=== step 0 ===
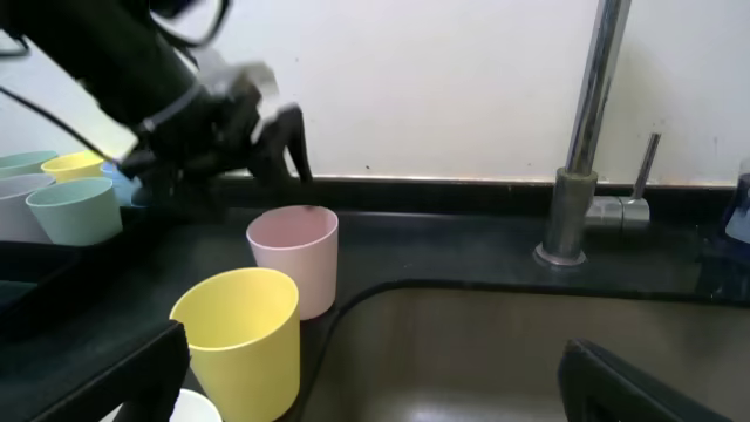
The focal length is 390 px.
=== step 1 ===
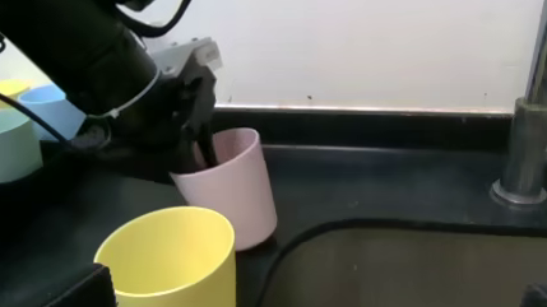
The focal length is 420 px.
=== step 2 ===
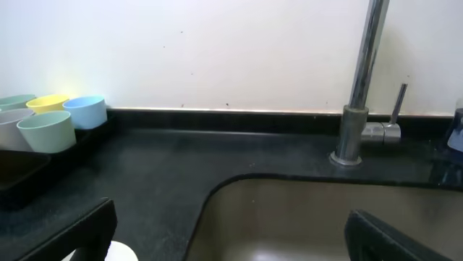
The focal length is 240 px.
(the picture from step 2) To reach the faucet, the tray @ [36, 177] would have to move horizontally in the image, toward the right.
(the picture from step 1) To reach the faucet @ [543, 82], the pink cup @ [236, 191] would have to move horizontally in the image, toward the right.
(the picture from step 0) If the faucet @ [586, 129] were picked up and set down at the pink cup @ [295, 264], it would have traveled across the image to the left.
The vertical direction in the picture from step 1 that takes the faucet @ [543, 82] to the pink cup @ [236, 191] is down.
